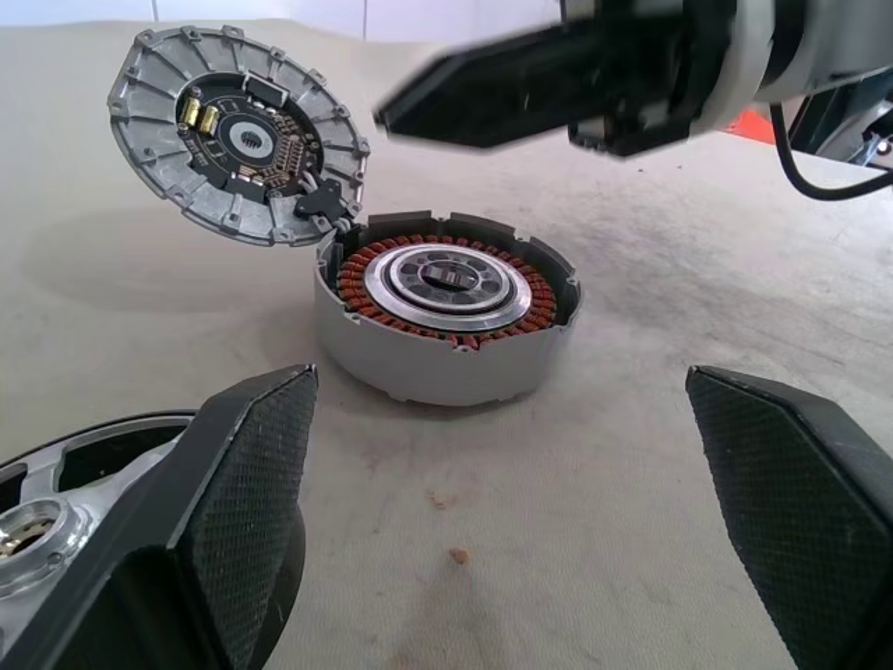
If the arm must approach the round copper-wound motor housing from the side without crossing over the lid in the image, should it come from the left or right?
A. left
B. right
B
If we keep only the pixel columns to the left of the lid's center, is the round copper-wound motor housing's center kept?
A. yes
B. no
B
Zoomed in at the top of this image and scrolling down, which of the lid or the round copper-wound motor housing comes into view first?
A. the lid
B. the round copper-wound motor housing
A
